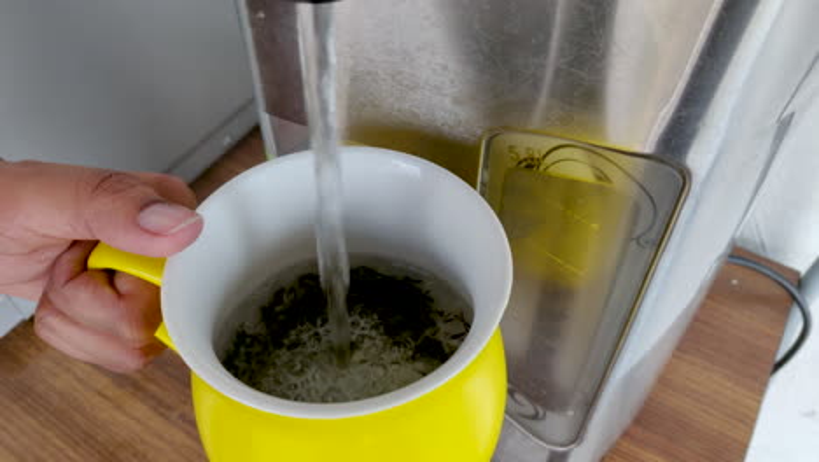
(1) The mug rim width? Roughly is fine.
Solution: 9 cm
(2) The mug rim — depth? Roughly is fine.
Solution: 26 cm
